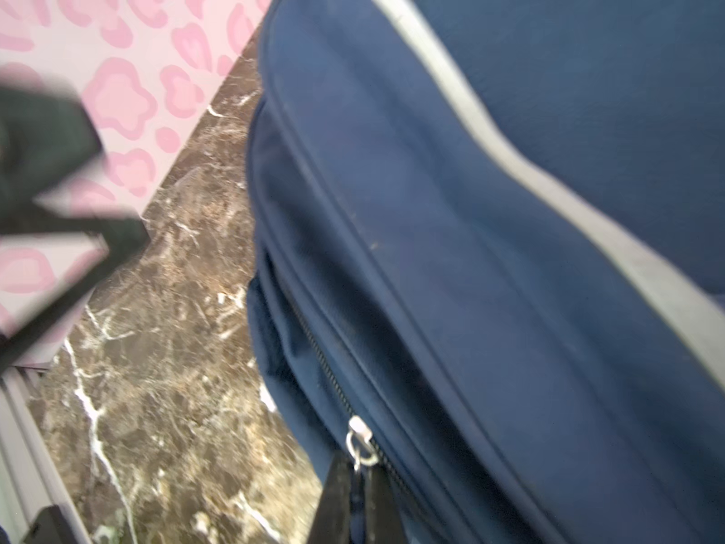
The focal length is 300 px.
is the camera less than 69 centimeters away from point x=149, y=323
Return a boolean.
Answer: true
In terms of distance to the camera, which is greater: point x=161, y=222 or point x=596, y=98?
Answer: point x=161, y=222
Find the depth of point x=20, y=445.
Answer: 31.6 centimeters
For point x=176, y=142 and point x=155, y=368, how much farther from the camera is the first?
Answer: 16.7 centimeters
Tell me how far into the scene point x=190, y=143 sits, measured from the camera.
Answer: 39.8 centimeters
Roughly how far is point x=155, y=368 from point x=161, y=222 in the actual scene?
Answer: 16.7 centimeters
